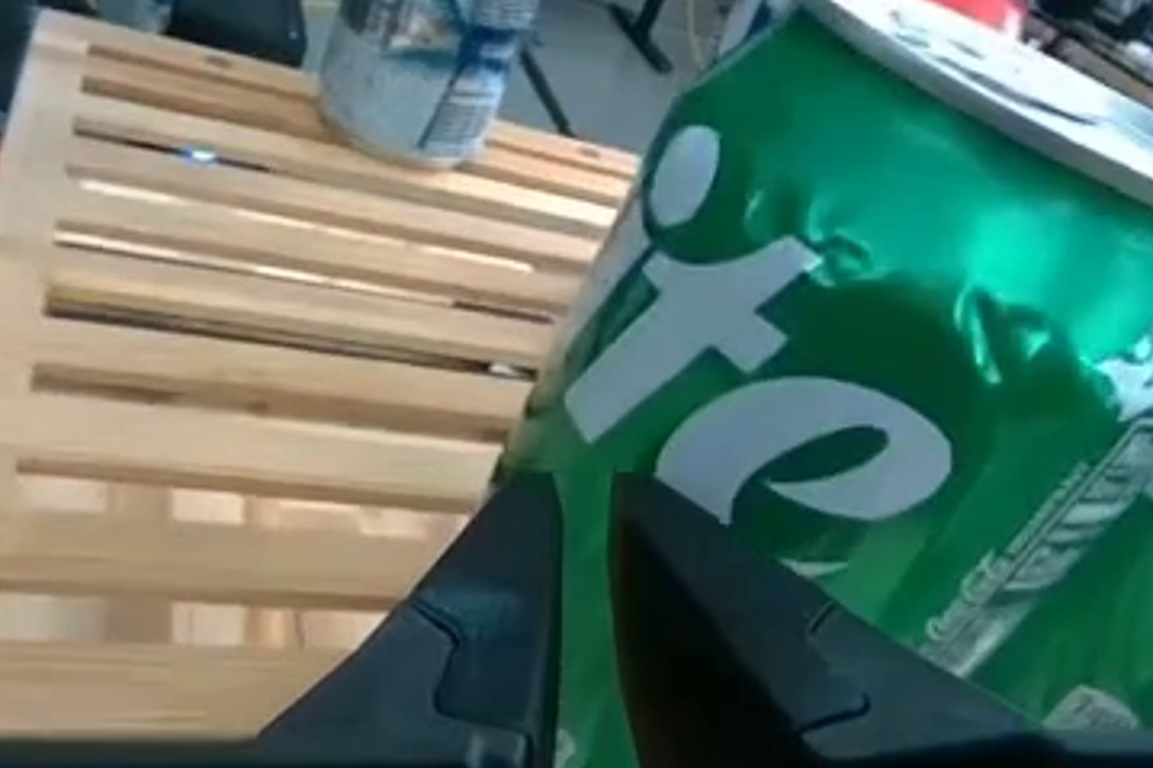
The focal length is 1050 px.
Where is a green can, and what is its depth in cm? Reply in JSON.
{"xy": [894, 342], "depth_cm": 9.5}
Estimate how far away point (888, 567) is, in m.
0.105
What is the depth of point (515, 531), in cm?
8.9
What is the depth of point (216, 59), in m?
0.343
